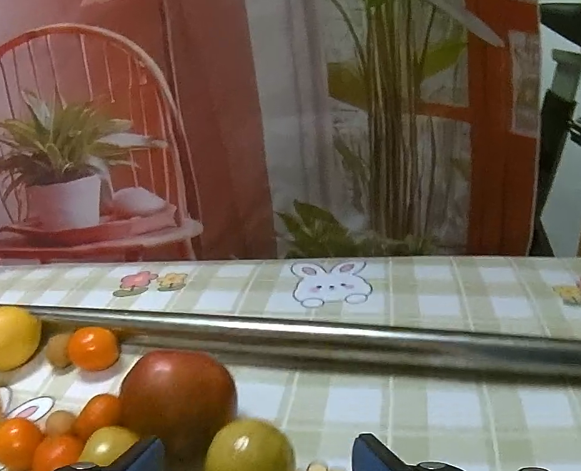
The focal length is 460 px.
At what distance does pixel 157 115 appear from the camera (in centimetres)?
63.5

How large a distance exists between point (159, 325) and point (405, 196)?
1.360 ft

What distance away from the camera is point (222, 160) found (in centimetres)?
65.9

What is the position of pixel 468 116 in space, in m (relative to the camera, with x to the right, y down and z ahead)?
(0.236, -0.169, 0.590)

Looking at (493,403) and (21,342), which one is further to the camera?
(21,342)

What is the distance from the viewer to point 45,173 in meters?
0.680

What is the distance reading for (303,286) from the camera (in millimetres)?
436

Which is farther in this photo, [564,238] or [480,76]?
[564,238]

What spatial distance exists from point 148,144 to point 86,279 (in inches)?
9.61

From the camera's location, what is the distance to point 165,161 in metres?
0.666

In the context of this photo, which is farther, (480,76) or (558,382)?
(480,76)

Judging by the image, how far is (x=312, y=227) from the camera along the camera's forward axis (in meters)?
0.687

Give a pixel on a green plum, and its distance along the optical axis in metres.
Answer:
[251,463], 0.206 metres

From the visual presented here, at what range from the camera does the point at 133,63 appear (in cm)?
60.3

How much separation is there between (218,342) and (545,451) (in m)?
0.238

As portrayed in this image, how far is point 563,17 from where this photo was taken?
0.672m

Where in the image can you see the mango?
[179, 397]

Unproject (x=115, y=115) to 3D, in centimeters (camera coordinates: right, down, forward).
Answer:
(-24.5, -18.4, 63.6)

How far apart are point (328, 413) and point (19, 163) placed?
65.2 cm
